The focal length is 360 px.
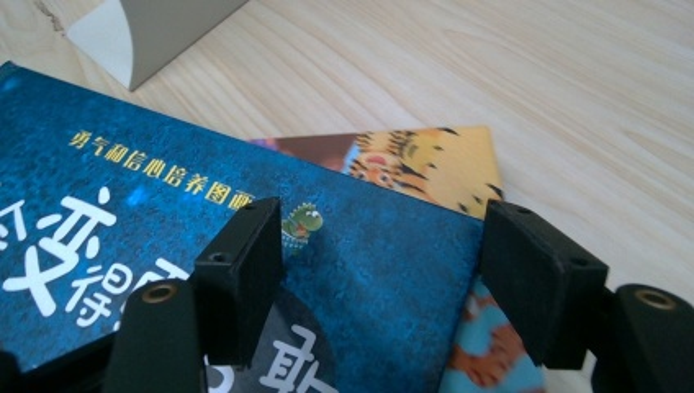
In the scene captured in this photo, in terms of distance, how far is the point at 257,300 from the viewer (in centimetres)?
7.6

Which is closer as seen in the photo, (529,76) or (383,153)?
(383,153)

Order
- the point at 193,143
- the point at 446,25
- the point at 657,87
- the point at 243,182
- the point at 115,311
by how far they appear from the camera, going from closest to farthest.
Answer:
the point at 115,311 < the point at 243,182 < the point at 193,143 < the point at 657,87 < the point at 446,25

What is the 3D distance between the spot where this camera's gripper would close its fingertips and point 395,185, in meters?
0.02

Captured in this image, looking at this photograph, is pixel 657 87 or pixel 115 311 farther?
pixel 657 87

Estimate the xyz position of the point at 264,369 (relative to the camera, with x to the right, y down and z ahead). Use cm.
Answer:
(-1.9, 4.1, 8.4)

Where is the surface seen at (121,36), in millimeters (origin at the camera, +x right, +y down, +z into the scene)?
(-141, -100, 222)

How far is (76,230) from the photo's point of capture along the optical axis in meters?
0.12

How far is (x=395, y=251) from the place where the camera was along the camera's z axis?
92mm

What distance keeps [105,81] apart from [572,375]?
25.9cm

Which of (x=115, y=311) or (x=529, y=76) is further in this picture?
(x=529, y=76)

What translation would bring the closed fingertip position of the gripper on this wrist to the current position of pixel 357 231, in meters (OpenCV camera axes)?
(-0.006, 0.003, -0.017)

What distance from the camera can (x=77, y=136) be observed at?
0.16 m

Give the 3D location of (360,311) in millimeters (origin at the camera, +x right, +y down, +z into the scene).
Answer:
(4, 28, 86)

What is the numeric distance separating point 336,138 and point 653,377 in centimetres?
10.9

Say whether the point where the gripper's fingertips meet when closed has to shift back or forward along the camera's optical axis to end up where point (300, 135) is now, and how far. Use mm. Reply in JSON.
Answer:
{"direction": "forward", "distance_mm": 62}

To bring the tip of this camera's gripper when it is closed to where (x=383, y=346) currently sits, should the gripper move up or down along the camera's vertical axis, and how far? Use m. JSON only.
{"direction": "down", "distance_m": 0.028}

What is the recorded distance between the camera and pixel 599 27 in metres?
0.18

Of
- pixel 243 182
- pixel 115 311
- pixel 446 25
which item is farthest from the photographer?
pixel 446 25

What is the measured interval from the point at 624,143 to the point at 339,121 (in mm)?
125

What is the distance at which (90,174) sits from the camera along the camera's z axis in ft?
0.45

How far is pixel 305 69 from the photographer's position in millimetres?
192

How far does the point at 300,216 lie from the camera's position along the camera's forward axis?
10.1cm

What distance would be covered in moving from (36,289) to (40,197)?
1.82 inches

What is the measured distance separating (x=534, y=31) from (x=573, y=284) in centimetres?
16.8

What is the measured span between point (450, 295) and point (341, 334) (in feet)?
0.09

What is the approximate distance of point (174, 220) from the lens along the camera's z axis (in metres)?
0.11
